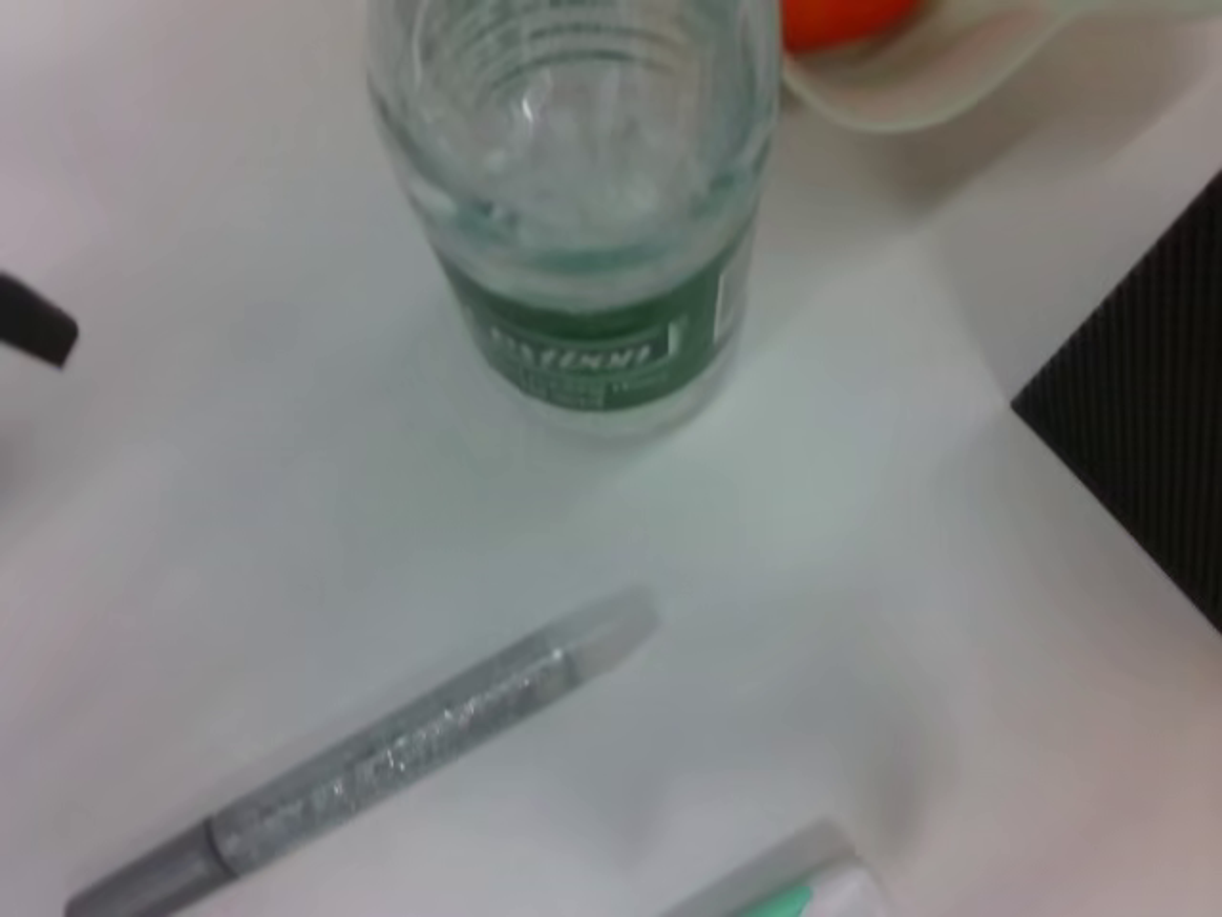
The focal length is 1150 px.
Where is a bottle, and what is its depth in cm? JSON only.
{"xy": [575, 191], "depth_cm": 15.6}
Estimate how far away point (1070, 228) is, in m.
0.27
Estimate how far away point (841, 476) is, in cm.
25.6
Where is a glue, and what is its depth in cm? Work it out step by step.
Pixel: (384, 767)
Endpoints: (346, 737), (380, 799)
Apparent size = √((380 - 346)² + (799 - 737)²) = 71 px
Actual size ≈ 1.4 cm
Depth = focal length × actual size / apparent size = 1150 × 1.4 / 71 = 22.7 cm
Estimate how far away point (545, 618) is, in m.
0.25
